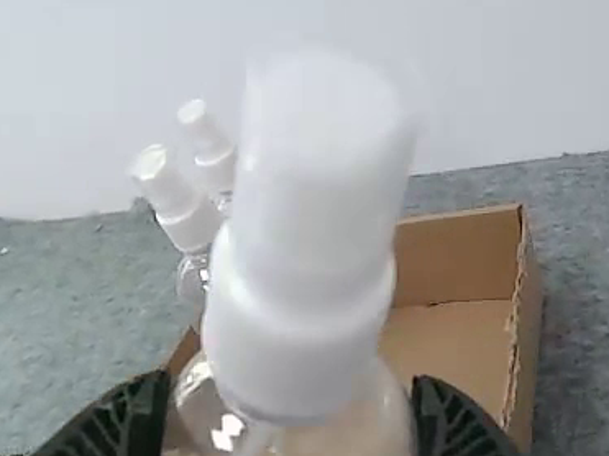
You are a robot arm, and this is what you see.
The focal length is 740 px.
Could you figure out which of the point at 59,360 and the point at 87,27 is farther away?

The point at 87,27

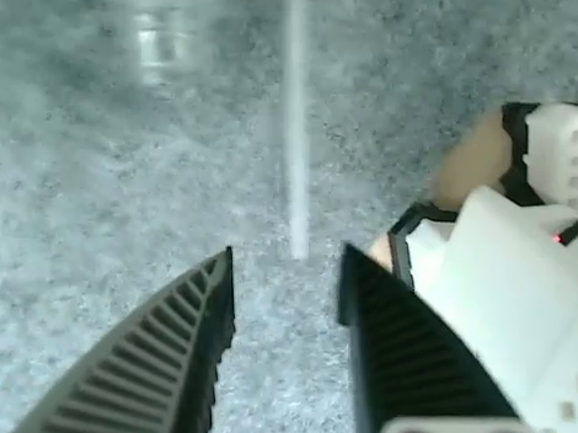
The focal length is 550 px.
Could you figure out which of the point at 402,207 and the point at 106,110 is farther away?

The point at 402,207

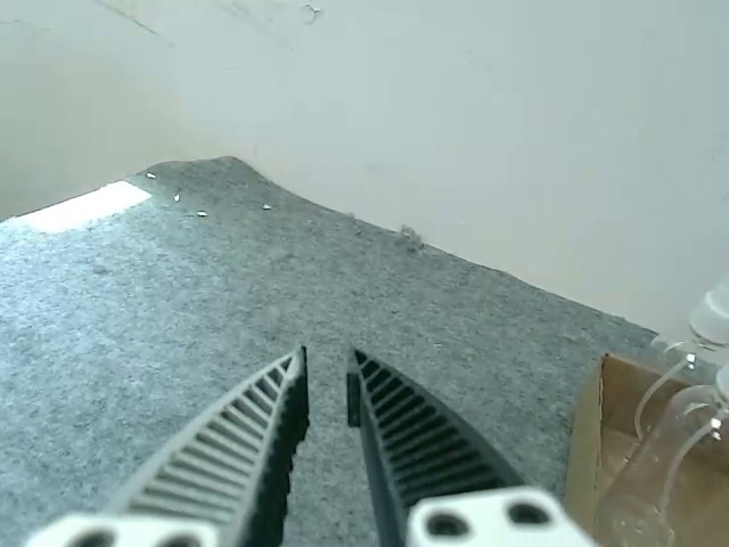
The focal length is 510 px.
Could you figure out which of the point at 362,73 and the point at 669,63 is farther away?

The point at 362,73

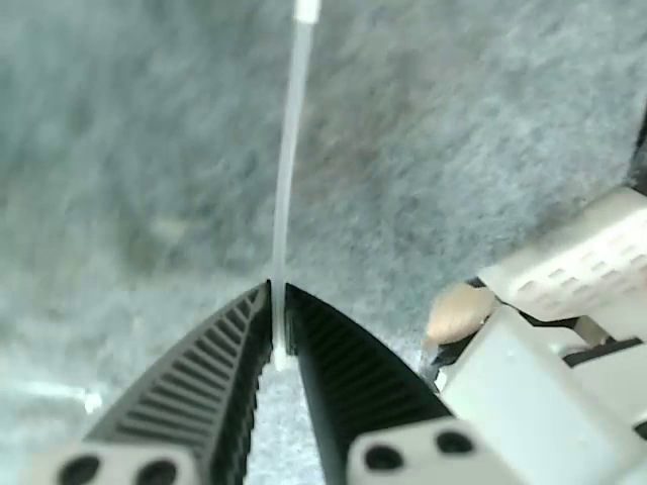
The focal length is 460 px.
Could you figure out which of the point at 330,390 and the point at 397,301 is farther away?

The point at 397,301

